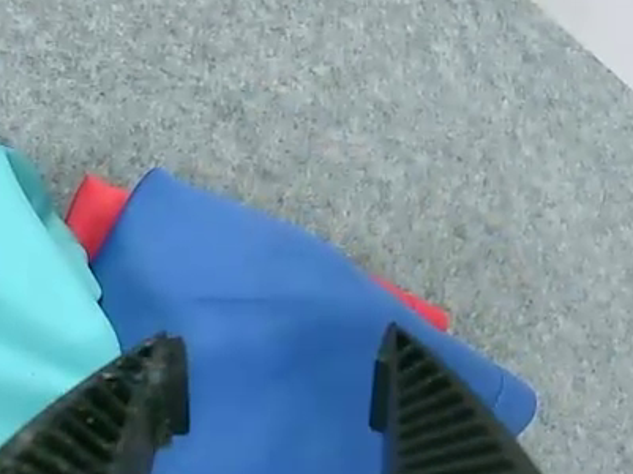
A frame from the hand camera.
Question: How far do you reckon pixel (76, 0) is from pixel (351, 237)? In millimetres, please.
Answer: 158 mm

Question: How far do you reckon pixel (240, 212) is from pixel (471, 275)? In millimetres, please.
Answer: 155 mm

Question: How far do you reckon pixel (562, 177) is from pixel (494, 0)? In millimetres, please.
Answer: 100 mm

